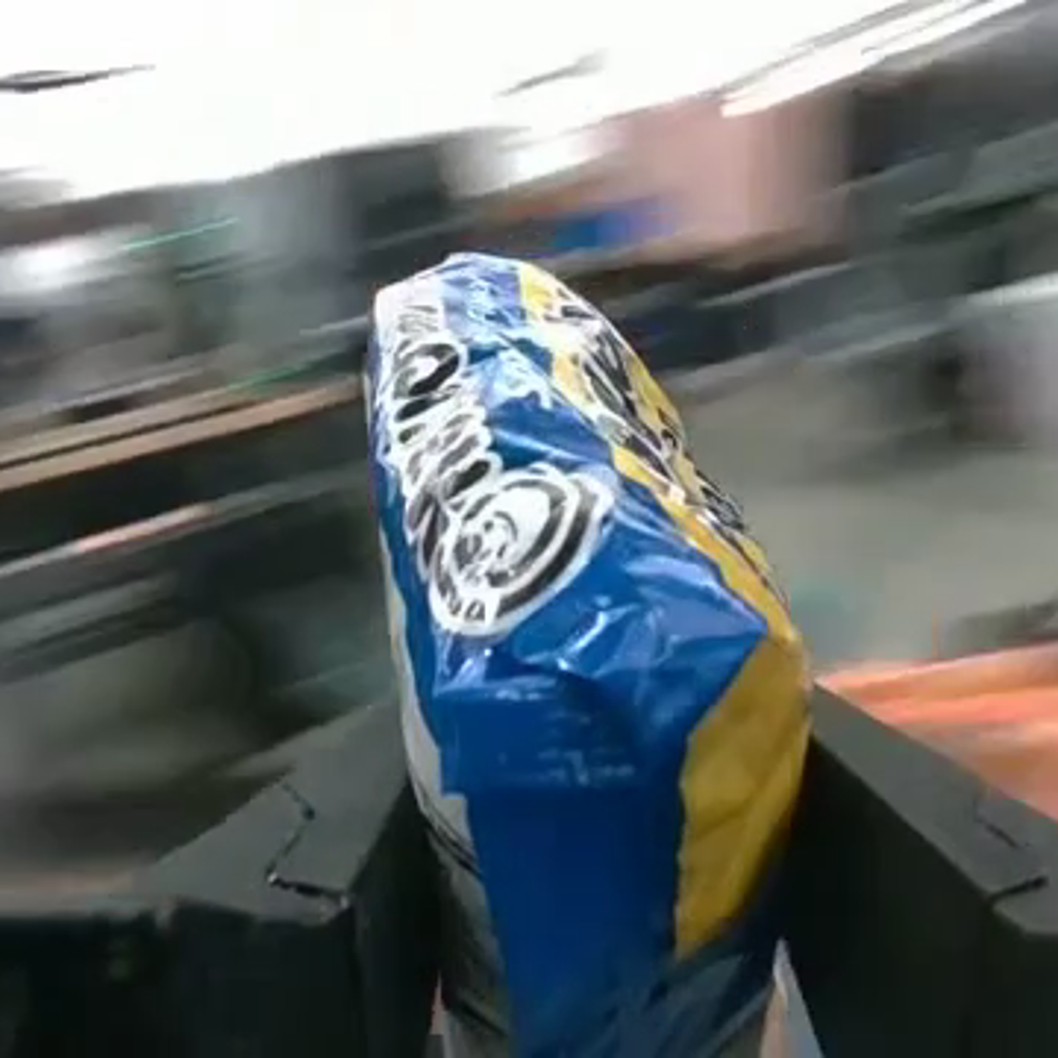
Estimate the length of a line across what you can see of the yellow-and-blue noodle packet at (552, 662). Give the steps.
Actual size ≈ 3.1 cm
Edges: (405, 682), (798, 631)
Size in the image = √((798 - 405)² + (682 - 631)²) = 396 px
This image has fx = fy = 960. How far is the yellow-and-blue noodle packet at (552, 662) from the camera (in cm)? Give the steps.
Distance = focal length · actual size / size in the image = 960 · 3.1 / 396 = 7.5 cm
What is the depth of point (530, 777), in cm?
6.9
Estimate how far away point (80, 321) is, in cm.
307.6
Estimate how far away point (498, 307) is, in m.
0.10
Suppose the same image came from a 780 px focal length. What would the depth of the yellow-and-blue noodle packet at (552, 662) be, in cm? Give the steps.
Distance = focal length · actual size / size in the image = 780 · 3.1 / 396 = 6.1 cm
